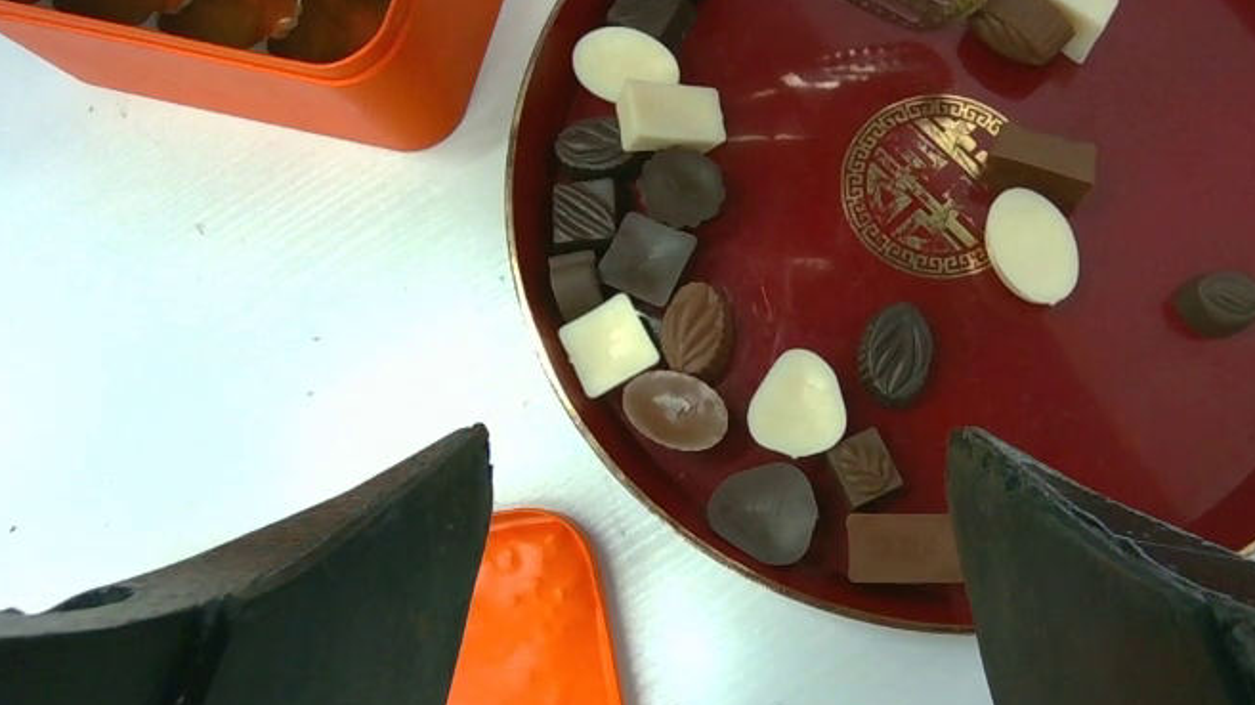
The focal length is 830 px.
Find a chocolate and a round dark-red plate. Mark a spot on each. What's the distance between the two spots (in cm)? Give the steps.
Chocolate: at (765, 505), depth ≈ 26.0 cm
Round dark-red plate: at (1242, 100), depth ≈ 29.1 cm
Difference across the image ≈ 22.0 cm
Depth difference = 29.1 − 26.0 = 3.1 cm
Total distance = √(difference across the image² + depth difference²) = √(22.0² + 3.1²) = 22.2 cm
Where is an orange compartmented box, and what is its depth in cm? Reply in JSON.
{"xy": [285, 8], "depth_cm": 31.4}
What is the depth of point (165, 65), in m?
0.29
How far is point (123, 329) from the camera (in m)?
0.32
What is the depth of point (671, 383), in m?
0.27
